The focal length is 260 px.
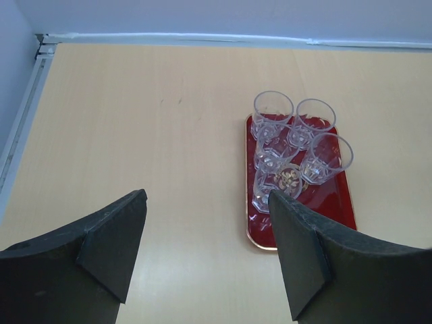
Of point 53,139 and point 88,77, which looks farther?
point 88,77

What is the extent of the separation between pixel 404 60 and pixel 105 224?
2.411 ft

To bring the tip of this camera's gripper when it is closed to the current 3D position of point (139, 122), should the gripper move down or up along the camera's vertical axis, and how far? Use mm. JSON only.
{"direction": "up", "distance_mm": 91}

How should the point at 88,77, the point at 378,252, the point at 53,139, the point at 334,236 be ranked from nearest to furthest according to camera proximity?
the point at 378,252 → the point at 334,236 → the point at 53,139 → the point at 88,77

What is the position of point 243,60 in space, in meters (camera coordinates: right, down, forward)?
(0.055, -0.220, 0.553)

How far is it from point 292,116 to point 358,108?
14.7 cm

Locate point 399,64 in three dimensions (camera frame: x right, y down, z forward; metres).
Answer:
(0.411, -0.230, 0.591)

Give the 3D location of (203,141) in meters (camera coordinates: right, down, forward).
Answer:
(-0.024, -0.040, 0.449)

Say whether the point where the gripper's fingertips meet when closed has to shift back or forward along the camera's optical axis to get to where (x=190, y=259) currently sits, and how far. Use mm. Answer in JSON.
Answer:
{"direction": "forward", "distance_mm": 209}

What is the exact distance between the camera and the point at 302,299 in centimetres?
9.7

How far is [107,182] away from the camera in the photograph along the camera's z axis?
15.81 inches

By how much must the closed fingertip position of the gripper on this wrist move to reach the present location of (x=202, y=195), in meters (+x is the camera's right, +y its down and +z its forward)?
(-0.017, 0.030, 0.254)

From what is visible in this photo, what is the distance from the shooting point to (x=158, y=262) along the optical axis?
0.354 meters

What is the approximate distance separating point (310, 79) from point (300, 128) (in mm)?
150

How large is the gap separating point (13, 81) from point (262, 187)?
0.490 meters

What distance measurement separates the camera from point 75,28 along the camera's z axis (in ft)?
1.852

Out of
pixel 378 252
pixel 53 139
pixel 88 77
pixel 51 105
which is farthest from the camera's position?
pixel 88 77

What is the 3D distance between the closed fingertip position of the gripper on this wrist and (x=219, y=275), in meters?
0.241

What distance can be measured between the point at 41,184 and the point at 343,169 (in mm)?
467

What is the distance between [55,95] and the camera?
0.472 meters

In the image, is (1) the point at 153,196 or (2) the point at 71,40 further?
(2) the point at 71,40

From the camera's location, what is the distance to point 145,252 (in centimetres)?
35.8

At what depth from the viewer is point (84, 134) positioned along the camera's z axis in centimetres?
43.8

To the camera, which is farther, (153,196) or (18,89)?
(18,89)

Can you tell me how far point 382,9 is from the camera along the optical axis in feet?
1.880

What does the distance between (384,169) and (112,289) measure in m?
0.483

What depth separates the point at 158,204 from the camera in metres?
0.392
